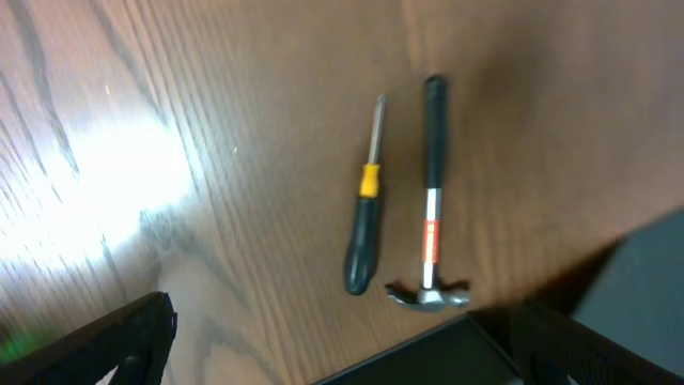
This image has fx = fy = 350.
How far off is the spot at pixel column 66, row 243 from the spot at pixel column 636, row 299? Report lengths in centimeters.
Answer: Best guess: 46.8 centimeters.
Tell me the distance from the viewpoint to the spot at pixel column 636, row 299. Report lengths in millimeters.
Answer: Approximately 310 millimeters.
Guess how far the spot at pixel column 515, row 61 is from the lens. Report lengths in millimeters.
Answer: It's 262 millimeters away.
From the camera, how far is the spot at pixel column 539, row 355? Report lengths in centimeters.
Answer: Approximately 8.2 centimeters.
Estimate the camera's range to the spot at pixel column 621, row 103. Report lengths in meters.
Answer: Around 0.281 meters.
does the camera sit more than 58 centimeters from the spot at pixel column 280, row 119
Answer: No
